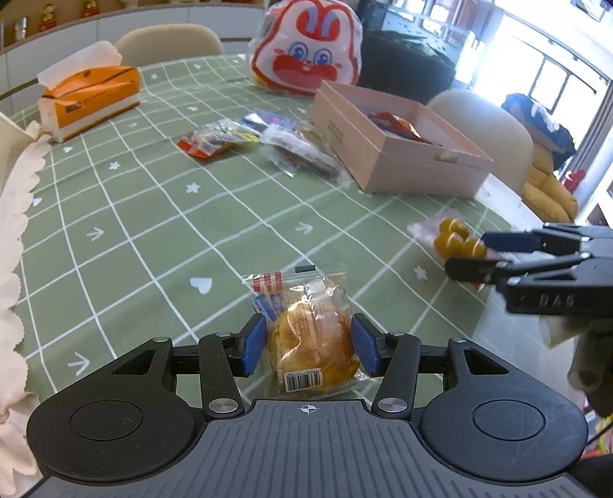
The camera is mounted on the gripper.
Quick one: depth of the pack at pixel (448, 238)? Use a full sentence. The image puts the pack at pixel (448, 238) at a depth of 21.5 cm.
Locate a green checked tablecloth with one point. (153, 230)
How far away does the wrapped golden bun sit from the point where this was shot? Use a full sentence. Seen from the camera, the wrapped golden bun lies at a depth of 12.9 cm.
